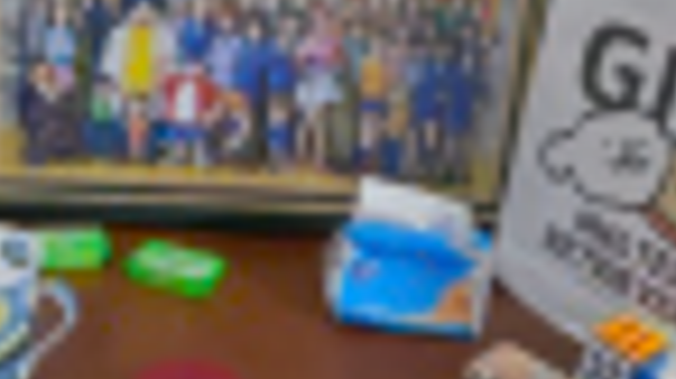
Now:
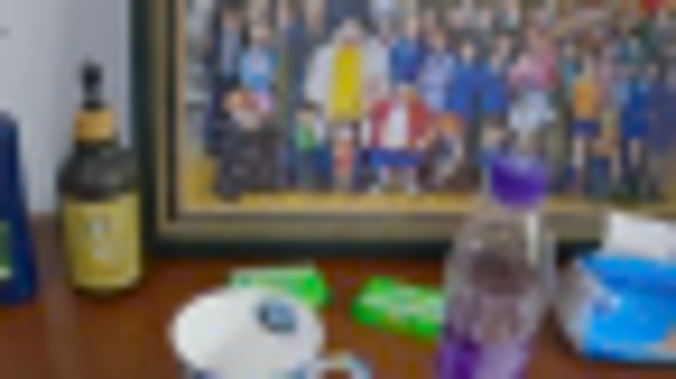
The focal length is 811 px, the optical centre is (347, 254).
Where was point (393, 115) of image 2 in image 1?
[182, 90]
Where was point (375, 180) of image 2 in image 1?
[167, 151]
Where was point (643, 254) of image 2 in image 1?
[400, 220]
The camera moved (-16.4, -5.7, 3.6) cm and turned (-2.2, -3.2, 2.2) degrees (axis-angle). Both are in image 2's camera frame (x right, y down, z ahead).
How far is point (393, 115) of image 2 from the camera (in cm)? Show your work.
Match in image 1: (182, 90)
Lens distortion: small
Without the rotation = (182, 90) rotated by (2.2, 3.2, -2.2) degrees = (221, 65)
Shift in x = 221 − 393 = -172 px
Pixels from centre = 221 − 347 = -126 px
Depth = (focal length × move right − pixels from centre × move ahead) ÷ shift = (811 × (-16.4) − (-126) × 3.6) ÷ (-172) = (-13300.4 − (-453.6)) ÷ (-172) = -12846.8 ÷ (-172) = 74.7 cm
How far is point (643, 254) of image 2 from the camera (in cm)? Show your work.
Match in image 1: (400, 220)
Lens distortion: too large to triangulate
Depth ≈ 64.6 cm
